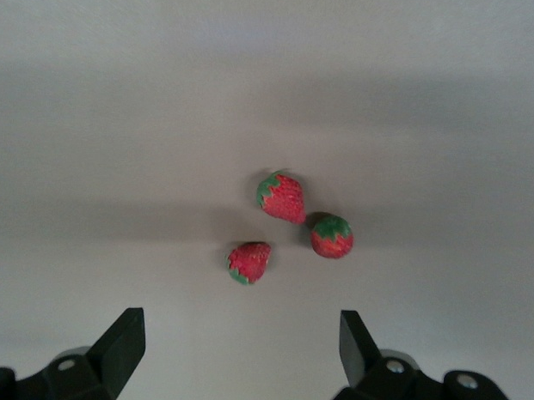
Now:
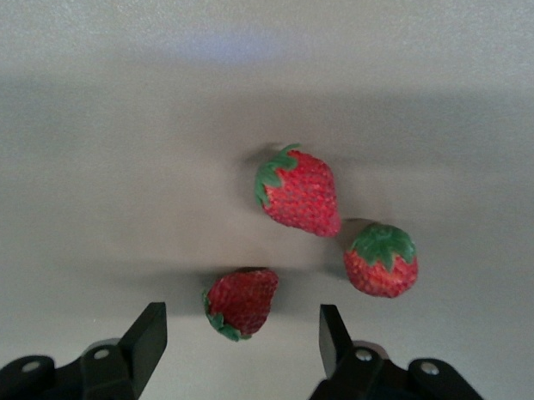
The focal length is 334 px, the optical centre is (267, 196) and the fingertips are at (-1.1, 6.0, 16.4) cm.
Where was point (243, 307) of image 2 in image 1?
[250, 265]
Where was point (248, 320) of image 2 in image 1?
[252, 273]
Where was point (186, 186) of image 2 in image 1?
[215, 193]
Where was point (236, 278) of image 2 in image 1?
[246, 248]
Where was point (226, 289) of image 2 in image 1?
[240, 255]
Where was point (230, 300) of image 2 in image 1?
[242, 261]
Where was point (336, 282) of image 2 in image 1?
[305, 249]
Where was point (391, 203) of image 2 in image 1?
[339, 202]
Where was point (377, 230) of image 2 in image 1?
[328, 219]
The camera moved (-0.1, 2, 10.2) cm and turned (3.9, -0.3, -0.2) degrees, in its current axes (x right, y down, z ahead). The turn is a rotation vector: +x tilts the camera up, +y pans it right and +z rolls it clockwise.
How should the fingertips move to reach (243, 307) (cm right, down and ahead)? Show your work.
Match in image 1: (250, 265)
Lens distortion: small
Corrected for the turn = (250, 265) rotated by (-3.9, 0.3, 0.2) degrees = (251, 289)
Disparity in y = 289 - 307 = -18 px
Pixels from centre = 289 - 196 = 93 px
Depth = (focal length * move down - pixels from centre * move ahead) / disparity = (334 * 2 - 93 * 10.2) / (-18) = (668 - 948.6) / (-18) = -280.6 / (-18) = 15.6 cm
Right of the camera = (x - centre x) * depth / focal length = (243 - 267) * 15.6 / 334 = -1.1 cm
Down from the camera = (y - centre y) * depth / focal length = (307 - 196) * 15.6 / 334 = 5.2 cm
From the fingertips = (right, down, depth) - fingertips = (-1.1, 5.2, 15.6) - (-1.1, 6.0, 16.4) = (0.0, -0.8, -0.8) cm
Between the fingers? yes
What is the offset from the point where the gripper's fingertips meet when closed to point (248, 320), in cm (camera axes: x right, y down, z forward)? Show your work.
Match in image 1: (252, 273)
Lens distortion: small
Corrected for the turn = (252, 273) rotated by (-3.9, 0.3, 0.2) degrees = (253, 297)
Disparity in y = 297 - 320 = -23 px
Pixels from centre = 297 - 196 = 101 px
Depth = (focal length * move down - pixels from centre * move ahead) / disparity = (334 * 2 - 101 * 10.2) / (-23) = (668 - 1030.2) / (-23) = -362.2 / (-23) = 15.7 cm
Right of the camera = (x - centre x) * depth / focal length = (248 - 267) * 15.7 / 334 = -0.9 cm
Down from the camera = (y - centre y) * depth / focal length = (320 - 196) * 15.7 / 334 = 5.8 cm
From the fingertips = (right, down, depth) - fingertips = (-0.9, 5.8, 15.7) - (-1.1, 6.0, 16.4) = (0.2, -0.2, -0.7) cm
Between the fingers? yes
